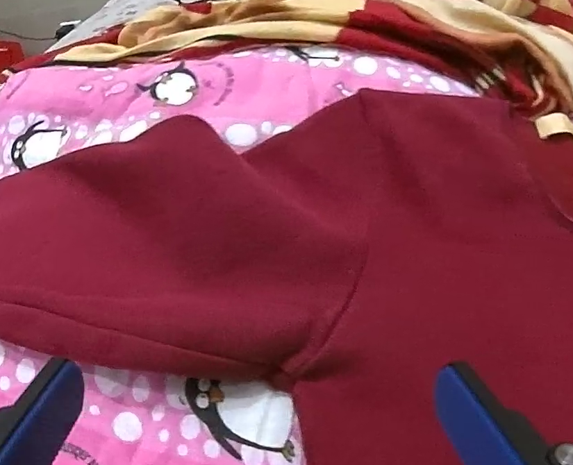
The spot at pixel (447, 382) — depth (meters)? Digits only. 0.101
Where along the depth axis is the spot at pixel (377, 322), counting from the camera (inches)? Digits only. 7.4
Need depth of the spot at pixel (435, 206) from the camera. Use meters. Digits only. 0.234
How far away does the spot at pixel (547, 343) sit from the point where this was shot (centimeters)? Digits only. 18.8
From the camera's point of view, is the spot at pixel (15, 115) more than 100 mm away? yep
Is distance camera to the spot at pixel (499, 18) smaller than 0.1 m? nope
